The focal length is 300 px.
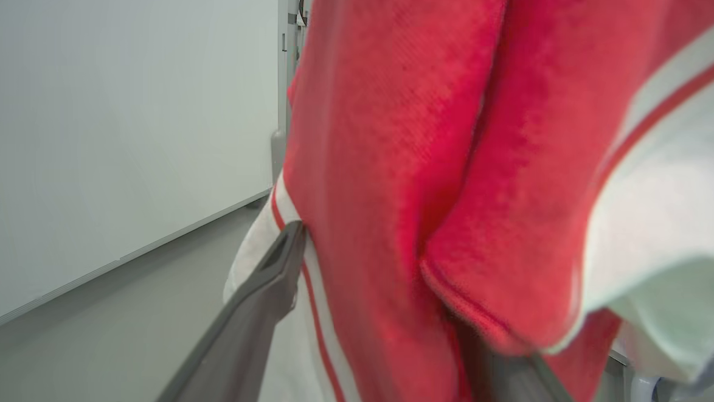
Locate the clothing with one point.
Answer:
[390, 169]

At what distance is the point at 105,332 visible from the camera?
1.559ft

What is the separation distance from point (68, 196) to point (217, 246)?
31.5cm

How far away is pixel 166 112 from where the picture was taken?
1.727 feet

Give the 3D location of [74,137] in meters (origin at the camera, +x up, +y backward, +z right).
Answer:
(0.094, -0.428, -0.416)

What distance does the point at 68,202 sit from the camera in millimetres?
449

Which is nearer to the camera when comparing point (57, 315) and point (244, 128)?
point (57, 315)

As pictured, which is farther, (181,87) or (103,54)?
(181,87)

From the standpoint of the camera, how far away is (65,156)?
16.82 inches

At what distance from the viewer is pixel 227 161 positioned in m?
0.67

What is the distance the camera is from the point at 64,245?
0.46m

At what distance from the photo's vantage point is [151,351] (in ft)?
1.63

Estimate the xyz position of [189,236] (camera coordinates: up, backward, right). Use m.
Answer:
(-0.081, -0.668, -0.381)

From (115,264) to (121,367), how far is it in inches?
7.63

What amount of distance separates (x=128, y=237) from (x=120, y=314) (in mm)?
143

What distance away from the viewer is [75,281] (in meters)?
0.49

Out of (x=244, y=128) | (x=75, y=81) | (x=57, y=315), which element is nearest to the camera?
(x=75, y=81)

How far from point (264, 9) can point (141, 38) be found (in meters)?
0.24
